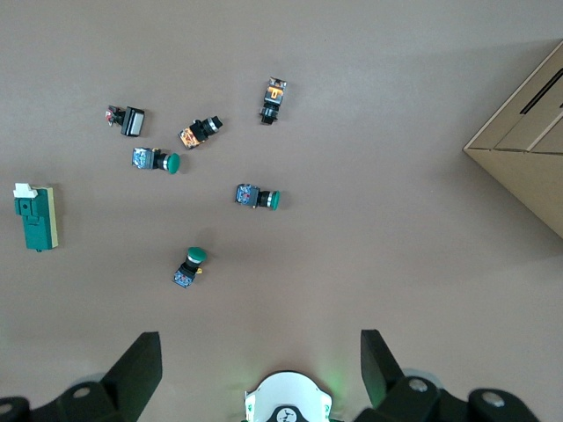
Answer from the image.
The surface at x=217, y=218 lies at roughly 666 millimeters from the camera.
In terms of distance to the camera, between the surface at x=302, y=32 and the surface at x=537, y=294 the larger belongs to the surface at x=537, y=294.
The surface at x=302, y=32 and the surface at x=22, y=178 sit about 600 millimeters from each other.
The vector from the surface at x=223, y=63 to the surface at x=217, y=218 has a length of 284 millimeters.
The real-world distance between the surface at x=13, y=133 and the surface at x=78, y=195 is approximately 163 millimeters.
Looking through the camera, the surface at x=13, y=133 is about 641 millimeters away.
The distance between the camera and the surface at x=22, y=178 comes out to 659 millimeters.
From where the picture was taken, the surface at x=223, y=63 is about 603 millimeters away.
